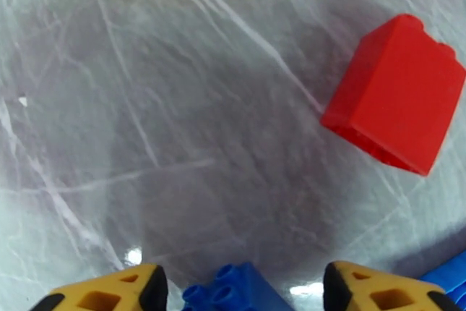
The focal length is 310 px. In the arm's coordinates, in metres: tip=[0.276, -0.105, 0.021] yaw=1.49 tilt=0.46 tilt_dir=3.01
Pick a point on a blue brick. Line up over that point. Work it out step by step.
Blue brick: pixel (237, 309)
Going straight down, the gripper lands at: (253, 276)
Offset right in the picture ≈ -0.006 m
Offset up in the picture ≈ -0.005 m
Picture right, in the arm's axes = (cos(yaw), sin(yaw)) = (cos(1.49), sin(1.49)) = (0.081, 0.997)
Picture up, in the arm's axes = (-sin(yaw), cos(yaw)) = (-0.997, 0.081)
Move = offset right · picture right + offset up · picture up = -0.006 · (0.081, 0.997) + (-0.005) · (-0.997, 0.081) = (0.004, -0.006) m
New position = tip + move = (0.276, -0.105) + (0.004, -0.006) = (0.280, -0.111) m
Distance to move = √(0.004² + (-0.006)²) = 0.007 m
Already lined up (within 0.02 m)? 0.007 < 0.02, so yes
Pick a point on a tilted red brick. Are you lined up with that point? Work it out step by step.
Tilted red brick: pixel (396, 94)
Going straight down, the gripper lands at: (253, 276)
Offset right in the picture ≈ 0.038 m
Offset up in the picture ≈ 0.058 m
Picture right, in the arm's axes = (cos(yaw), sin(yaw)) = (cos(1.49), sin(1.49)) = (0.081, 0.997)
Picture up, in the arm's axes = (-sin(yaw), cos(yaw)) = (-0.997, 0.081)
Move = offset right · picture right + offset up · picture up = 0.038 · (0.081, 0.997) + 0.058 · (-0.997, 0.081) = (-0.055, 0.043) m
New position = tip + move = (0.276, -0.105) + (-0.055, 0.043) = (0.221, -0.062) m
Distance to move = √((-0.055)² + 0.043²) = 0.070 m
Lined up (within 0.02 m)? 0.070 ≥ 0.02, so no
